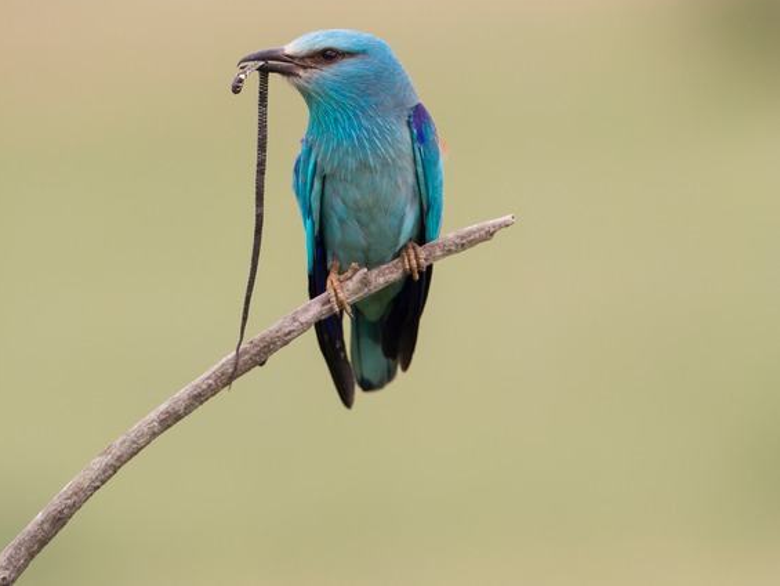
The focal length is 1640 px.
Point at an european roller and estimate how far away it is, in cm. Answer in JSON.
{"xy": [363, 195], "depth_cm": 136.3}
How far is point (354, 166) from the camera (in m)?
1.359
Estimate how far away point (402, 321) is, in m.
1.429
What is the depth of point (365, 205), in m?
1.366
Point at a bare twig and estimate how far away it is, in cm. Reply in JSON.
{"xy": [202, 393], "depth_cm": 106.9}
